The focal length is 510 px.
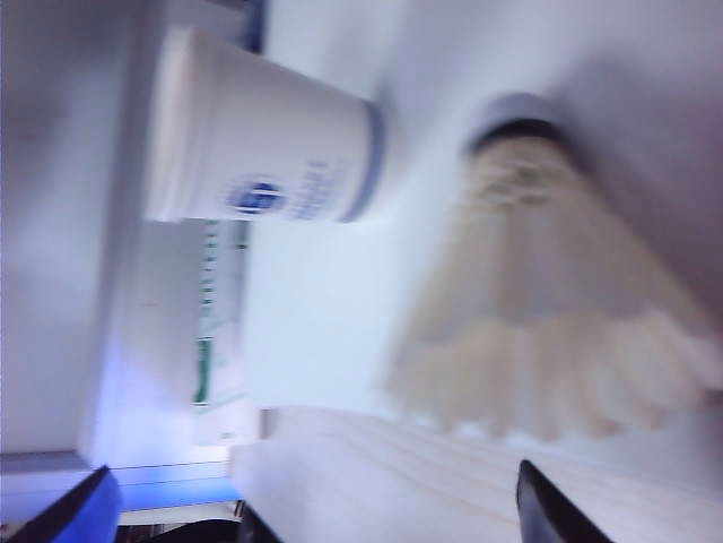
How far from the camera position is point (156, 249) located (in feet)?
1.961

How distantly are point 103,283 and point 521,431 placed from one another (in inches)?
21.72

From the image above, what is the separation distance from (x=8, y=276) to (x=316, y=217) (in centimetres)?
49.7

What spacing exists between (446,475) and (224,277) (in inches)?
12.77

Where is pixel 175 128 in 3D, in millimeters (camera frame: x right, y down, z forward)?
(-63, -46, 170)

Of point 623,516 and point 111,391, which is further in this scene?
point 111,391

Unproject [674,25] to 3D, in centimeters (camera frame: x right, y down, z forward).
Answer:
(7.1, -5.6, 11.8)

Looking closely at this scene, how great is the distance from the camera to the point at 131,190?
23.30 inches

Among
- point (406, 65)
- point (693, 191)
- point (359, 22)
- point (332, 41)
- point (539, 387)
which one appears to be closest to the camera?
point (693, 191)

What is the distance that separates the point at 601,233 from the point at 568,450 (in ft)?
0.183

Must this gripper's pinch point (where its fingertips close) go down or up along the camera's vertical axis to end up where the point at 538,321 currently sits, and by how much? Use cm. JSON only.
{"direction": "up", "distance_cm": 2.3}

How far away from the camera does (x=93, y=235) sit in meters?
0.591

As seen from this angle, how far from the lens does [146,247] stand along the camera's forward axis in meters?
0.594

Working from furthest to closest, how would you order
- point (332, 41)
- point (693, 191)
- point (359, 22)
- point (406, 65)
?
1. point (332, 41)
2. point (359, 22)
3. point (406, 65)
4. point (693, 191)

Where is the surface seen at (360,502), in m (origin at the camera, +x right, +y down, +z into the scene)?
(-0.005, 0.151, 0.335)

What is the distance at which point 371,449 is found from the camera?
0.331 m

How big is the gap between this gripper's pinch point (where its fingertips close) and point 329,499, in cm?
31.0

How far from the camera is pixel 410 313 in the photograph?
203 mm

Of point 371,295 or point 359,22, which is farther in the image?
point 359,22

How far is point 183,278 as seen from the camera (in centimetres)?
60.9

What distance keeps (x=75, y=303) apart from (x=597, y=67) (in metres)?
0.597

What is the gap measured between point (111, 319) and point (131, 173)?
0.167m

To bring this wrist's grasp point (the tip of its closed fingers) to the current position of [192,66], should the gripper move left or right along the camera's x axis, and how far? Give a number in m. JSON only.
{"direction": "left", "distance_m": 0.049}

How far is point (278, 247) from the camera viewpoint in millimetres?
364

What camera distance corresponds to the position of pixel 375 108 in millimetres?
225

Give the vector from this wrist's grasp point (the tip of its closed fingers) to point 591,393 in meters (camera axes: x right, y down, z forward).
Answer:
(0.064, -0.007, 0.032)

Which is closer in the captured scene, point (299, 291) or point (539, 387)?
point (539, 387)
